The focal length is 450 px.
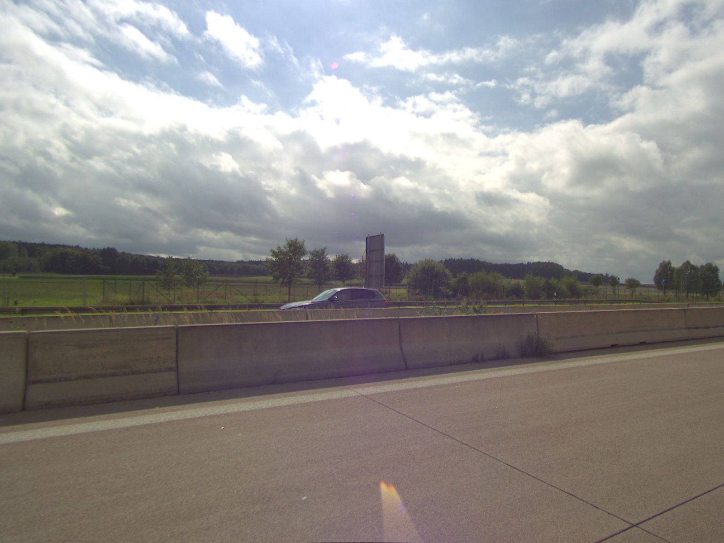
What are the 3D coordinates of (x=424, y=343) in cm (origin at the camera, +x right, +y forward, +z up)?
(108, 774, -120)

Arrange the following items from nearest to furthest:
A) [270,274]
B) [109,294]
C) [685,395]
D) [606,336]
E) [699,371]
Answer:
[685,395], [699,371], [606,336], [109,294], [270,274]

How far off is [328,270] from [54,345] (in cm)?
5551

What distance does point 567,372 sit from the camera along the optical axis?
6977 mm

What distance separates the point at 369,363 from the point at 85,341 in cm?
384

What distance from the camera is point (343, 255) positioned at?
6648 cm

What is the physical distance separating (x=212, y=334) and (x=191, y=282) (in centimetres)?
4673

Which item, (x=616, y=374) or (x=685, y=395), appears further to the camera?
(x=616, y=374)

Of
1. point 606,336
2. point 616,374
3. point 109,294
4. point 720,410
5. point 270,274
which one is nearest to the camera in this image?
point 720,410

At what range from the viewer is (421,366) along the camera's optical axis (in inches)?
287

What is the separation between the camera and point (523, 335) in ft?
29.1

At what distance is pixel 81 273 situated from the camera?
29811mm

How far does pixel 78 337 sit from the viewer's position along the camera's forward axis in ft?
17.2

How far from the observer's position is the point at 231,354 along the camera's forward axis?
6125 millimetres

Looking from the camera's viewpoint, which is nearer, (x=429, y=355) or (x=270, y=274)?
(x=429, y=355)

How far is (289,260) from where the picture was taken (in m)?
55.5

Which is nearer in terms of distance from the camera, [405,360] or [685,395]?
[685,395]

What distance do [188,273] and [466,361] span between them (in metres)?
45.9

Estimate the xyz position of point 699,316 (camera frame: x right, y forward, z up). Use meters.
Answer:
(9.77, 12.88, -1.25)

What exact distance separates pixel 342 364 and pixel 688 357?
6821mm

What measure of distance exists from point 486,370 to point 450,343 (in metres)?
1.05

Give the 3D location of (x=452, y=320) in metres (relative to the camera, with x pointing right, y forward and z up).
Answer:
(1.66, 8.17, -0.86)

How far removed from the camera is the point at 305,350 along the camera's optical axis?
660 centimetres
